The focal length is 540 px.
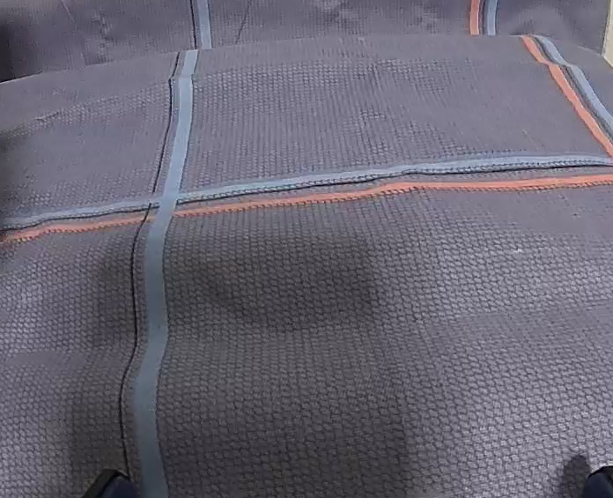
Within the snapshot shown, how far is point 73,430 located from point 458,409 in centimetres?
9.4

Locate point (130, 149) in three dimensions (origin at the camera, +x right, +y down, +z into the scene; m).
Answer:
(-0.068, -0.039, 0.200)

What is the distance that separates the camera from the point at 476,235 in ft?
0.502

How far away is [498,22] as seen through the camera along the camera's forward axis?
0.303 m

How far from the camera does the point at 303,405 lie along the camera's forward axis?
122 mm

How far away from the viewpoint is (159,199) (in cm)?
17.7

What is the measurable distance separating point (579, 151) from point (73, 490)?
194mm

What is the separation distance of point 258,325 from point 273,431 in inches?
1.17

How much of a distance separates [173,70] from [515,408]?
19.9 centimetres

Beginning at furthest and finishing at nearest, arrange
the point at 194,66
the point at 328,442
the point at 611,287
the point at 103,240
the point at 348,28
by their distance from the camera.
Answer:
the point at 348,28, the point at 194,66, the point at 103,240, the point at 611,287, the point at 328,442

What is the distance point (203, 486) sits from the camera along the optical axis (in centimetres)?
11.0

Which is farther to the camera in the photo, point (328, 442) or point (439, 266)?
point (439, 266)

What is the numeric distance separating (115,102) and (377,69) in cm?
11.4

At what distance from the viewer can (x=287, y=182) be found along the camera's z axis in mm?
175

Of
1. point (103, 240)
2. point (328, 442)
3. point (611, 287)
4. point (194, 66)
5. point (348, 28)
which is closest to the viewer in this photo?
point (328, 442)

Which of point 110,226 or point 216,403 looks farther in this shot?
point 110,226

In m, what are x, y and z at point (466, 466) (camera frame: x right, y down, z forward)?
(0.035, 0.047, 0.108)

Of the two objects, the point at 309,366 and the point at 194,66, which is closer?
the point at 309,366

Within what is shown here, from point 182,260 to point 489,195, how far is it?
0.096 meters

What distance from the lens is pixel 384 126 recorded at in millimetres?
194

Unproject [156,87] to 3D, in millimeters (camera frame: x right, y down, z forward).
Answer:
(-66, -72, 225)

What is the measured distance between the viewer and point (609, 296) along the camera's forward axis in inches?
5.30

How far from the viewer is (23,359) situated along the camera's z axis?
137 millimetres
